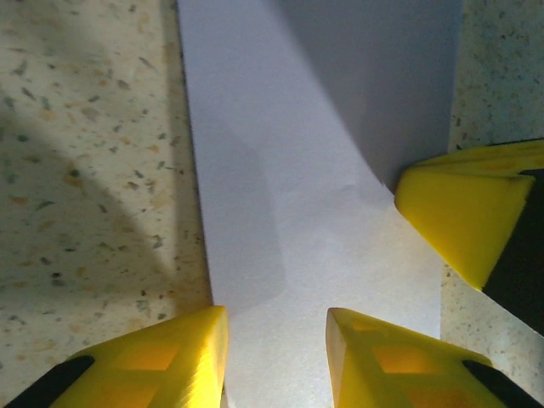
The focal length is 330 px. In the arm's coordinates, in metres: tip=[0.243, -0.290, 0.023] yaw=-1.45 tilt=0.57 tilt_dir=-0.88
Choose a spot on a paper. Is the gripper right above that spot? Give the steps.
Paper: at (307, 234)
Where the gripper would land: (257, 306)
Error right in the picture: about 0.018 m
Error up in the picture: about 0.021 m
Picture right, in the arm's axes = (cos(yaw), sin(yaw)) = (cos(-1.45), sin(-1.45)) = (0.121, -0.993)
Picture up, in the arm's axes = (-sin(yaw), cos(yaw)) = (0.993, 0.121)
Move = error right * picture right + error up * picture up = 0.018 * (0.121, -0.993) + 0.021 * (0.993, 0.121) = (0.023, -0.015) m
New position = tip + move = (0.243, -0.290) + (0.023, -0.015) = (0.266, -0.305) m
Length of the move = sqrt(0.023^2 + (-0.015)^2) = 0.027 m
Lined up (within 0.02 m)? 0.027 >= 0.02, so no
